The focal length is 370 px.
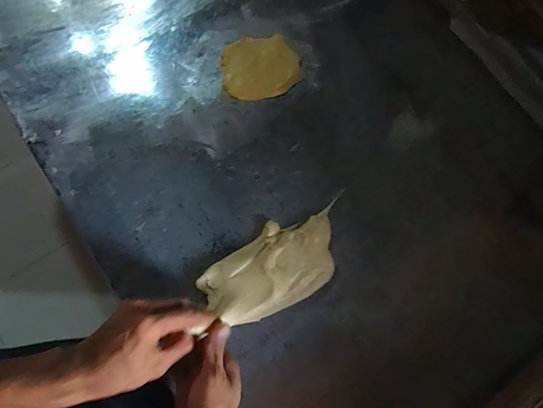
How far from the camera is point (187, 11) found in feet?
1.924

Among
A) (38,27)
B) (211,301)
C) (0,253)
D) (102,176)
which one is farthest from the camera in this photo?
(0,253)

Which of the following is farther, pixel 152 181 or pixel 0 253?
pixel 0 253

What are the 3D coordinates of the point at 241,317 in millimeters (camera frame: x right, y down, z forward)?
(-35, 132, 426)

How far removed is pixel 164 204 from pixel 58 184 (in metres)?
0.146

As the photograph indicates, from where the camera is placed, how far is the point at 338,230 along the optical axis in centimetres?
49.3

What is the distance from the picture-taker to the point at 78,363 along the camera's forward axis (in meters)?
0.327

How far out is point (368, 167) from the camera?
20.58 inches

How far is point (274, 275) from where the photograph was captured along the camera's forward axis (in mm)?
450

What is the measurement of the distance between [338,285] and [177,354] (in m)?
0.216

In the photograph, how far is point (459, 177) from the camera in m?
0.529

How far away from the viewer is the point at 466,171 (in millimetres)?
532

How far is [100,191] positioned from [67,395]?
0.826 ft

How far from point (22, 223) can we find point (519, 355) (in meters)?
1.786

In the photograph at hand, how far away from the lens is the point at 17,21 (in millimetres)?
565

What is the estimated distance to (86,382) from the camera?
324 millimetres

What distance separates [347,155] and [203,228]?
22.6 cm

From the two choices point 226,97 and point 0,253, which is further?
point 0,253

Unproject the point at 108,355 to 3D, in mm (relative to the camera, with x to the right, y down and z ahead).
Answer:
(-145, 135, 326)

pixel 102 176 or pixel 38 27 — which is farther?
pixel 38 27

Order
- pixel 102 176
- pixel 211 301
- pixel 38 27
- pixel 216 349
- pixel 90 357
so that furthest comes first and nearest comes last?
pixel 38 27 > pixel 102 176 > pixel 211 301 > pixel 216 349 > pixel 90 357

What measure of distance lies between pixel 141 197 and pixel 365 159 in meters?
0.313

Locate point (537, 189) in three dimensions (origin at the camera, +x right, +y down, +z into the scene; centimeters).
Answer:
(38.9, -2.0, 54.2)
